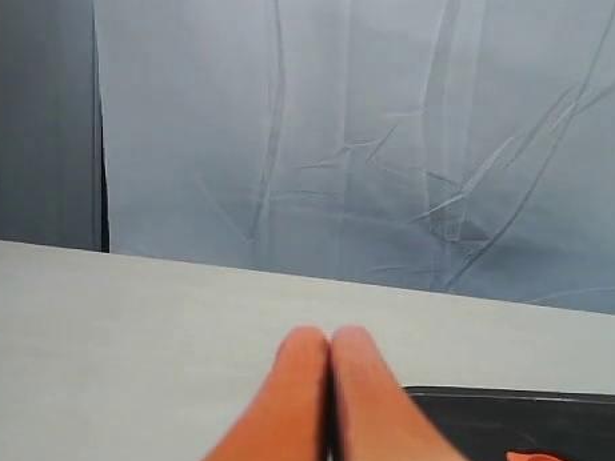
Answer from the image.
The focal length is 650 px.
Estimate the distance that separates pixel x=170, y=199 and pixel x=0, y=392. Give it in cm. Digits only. 33.8
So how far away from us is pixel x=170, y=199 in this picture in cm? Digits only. 78.7
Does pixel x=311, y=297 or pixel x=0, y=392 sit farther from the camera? pixel x=311, y=297
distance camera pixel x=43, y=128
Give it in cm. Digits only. 76.9
